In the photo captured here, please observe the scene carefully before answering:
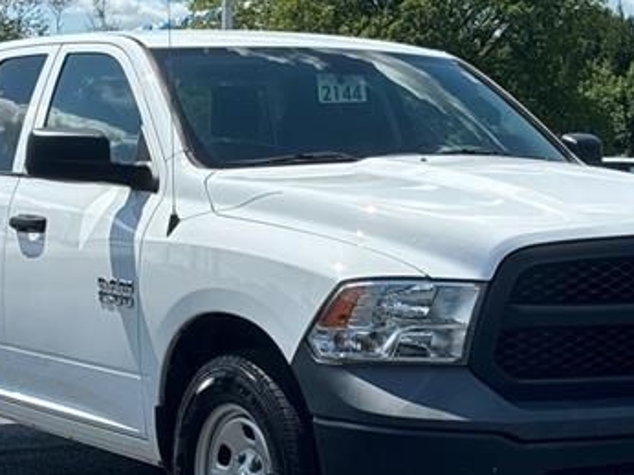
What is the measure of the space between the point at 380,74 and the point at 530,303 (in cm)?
210

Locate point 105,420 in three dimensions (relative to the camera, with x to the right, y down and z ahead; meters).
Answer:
(-0.82, 0.71, 6.38)

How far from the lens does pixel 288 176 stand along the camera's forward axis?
5.94 meters

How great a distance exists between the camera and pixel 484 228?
5.06 m

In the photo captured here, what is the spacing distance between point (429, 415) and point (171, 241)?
1.44 m

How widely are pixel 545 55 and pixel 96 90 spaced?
198 ft

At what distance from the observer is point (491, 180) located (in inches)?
225

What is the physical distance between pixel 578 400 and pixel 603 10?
64838 millimetres

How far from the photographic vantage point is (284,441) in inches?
207

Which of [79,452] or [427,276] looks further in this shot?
[79,452]

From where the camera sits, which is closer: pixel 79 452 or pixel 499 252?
pixel 499 252

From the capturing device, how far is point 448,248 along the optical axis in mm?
5026

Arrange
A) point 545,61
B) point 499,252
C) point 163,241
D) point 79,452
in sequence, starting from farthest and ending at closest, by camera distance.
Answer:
point 545,61
point 79,452
point 163,241
point 499,252

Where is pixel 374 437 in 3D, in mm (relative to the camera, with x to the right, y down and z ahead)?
(173, 599, 4931)

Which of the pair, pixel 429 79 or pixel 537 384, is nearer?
pixel 537 384

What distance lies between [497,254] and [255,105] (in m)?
1.81

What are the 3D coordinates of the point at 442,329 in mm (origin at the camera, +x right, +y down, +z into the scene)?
(378, 276, 4956)

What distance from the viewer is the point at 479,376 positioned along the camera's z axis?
16.1 ft

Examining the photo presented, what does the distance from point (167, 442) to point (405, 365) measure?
4.68 ft

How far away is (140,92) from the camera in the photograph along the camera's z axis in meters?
6.52

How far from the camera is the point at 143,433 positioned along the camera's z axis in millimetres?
6144

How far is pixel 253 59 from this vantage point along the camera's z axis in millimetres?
6693

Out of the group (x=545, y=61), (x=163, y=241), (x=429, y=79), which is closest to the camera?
(x=163, y=241)
